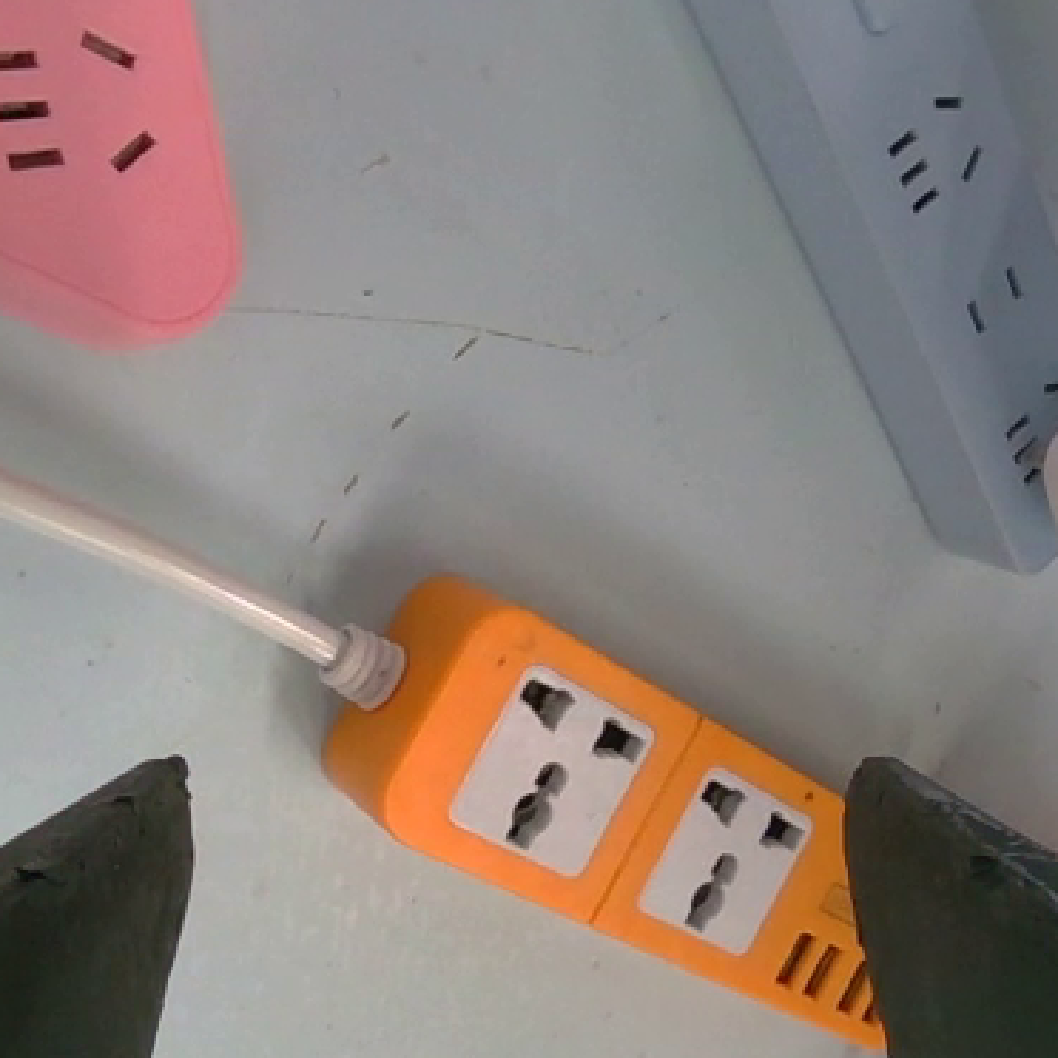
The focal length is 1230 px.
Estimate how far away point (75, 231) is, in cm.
17.5
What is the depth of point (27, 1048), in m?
0.100
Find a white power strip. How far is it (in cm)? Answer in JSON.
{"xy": [843, 35], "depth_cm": 23.3}
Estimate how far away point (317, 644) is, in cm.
22.4
